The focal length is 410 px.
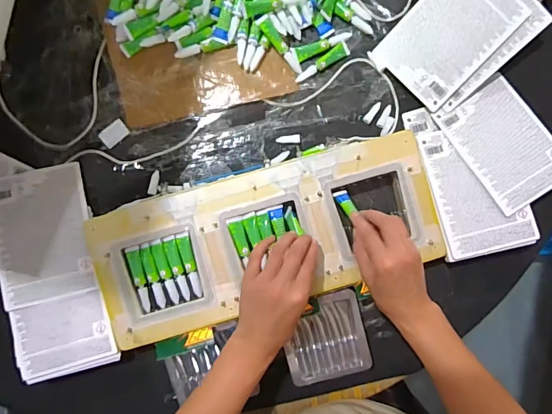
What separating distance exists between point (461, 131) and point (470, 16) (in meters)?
0.145

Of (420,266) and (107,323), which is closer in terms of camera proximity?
(420,266)

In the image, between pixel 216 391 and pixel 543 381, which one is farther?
pixel 543 381

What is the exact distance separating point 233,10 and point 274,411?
1.742 ft

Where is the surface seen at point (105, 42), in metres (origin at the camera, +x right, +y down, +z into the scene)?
(-0.220, -0.213, 0.558)

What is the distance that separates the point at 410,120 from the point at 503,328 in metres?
1.118

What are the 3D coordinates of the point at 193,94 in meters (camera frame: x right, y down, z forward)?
(-0.107, -0.148, 0.554)

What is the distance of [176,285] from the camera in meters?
0.513

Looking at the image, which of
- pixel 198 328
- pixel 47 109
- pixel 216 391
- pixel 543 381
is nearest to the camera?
pixel 216 391

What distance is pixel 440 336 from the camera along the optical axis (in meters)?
0.429

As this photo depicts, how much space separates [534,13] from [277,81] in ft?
1.099

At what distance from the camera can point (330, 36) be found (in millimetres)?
547

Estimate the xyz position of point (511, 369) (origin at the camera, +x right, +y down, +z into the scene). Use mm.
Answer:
(797, 550, 1288)

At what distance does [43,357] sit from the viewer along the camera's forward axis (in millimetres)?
507

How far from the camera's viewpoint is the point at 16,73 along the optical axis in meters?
0.573

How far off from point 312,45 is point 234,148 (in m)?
0.172

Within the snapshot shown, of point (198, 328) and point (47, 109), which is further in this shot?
point (47, 109)

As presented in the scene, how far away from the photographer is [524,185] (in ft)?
1.638

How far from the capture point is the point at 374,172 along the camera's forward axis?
19.85 inches

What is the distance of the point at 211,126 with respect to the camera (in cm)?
55.5

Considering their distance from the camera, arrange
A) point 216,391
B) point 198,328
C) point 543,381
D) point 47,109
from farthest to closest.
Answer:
1. point 543,381
2. point 47,109
3. point 198,328
4. point 216,391

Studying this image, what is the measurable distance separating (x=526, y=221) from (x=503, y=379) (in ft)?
3.560

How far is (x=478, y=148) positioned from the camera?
0.517 meters
